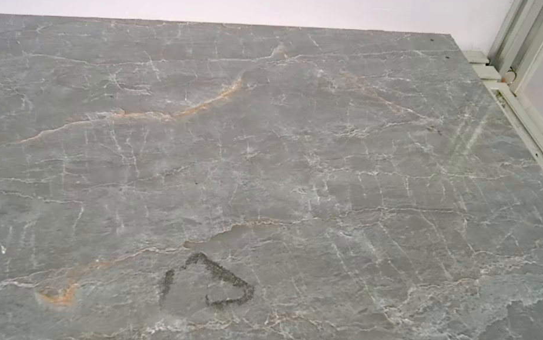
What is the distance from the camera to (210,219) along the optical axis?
0.769ft

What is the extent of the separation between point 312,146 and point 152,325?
0.536ft

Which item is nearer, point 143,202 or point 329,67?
point 143,202

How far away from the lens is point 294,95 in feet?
1.100

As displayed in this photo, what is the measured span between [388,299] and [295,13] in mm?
301

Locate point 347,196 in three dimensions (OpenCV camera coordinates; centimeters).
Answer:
(4.8, 1.7, 25.7)

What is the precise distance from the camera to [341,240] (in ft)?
0.759

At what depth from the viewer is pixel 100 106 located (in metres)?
0.305

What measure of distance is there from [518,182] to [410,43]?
0.185 meters

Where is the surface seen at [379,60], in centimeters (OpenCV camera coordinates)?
(9.8, -9.1, 38.8)

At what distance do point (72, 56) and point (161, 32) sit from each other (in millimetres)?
87

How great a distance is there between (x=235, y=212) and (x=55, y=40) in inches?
10.17

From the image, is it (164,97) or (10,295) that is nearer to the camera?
(10,295)

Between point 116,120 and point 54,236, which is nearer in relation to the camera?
point 54,236

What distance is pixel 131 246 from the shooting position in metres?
0.215

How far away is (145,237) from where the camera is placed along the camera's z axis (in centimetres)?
22.0

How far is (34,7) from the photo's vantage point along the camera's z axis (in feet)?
1.318

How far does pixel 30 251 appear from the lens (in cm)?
20.6

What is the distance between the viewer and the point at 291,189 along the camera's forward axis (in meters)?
0.258

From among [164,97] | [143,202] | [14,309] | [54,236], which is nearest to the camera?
[14,309]

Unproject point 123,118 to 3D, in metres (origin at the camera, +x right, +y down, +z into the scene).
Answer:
(-0.112, -0.035, 0.297)

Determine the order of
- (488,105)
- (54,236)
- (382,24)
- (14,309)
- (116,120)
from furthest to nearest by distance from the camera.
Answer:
(382,24)
(488,105)
(116,120)
(54,236)
(14,309)

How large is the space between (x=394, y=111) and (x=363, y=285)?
16.4 cm
